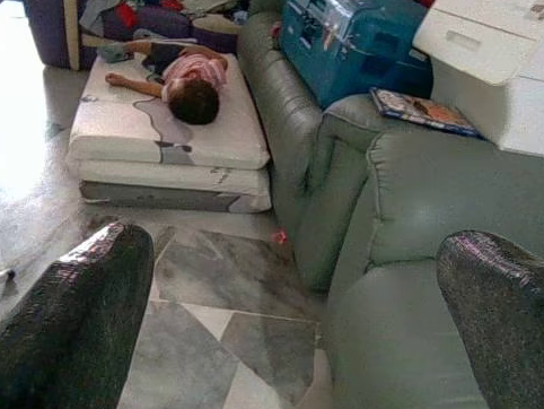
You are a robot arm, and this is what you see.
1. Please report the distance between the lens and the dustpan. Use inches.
not in this picture
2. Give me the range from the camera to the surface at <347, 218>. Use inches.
38.8
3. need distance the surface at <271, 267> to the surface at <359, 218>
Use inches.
19.6
